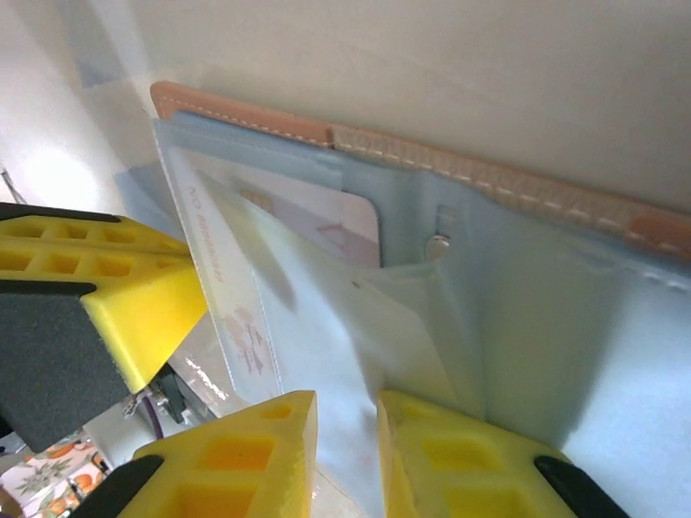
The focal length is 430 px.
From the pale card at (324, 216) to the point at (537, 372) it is 4.1 cm.
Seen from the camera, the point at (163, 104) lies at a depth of 10.5 cm.
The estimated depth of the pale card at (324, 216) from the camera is 7.3 cm.
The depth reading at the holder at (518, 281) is 5.7 cm.
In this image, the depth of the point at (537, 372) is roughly 6.2 cm.
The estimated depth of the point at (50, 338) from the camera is 10.8 cm.
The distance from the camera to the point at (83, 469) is 391.8 cm.
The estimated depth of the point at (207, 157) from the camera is 8.5 cm.
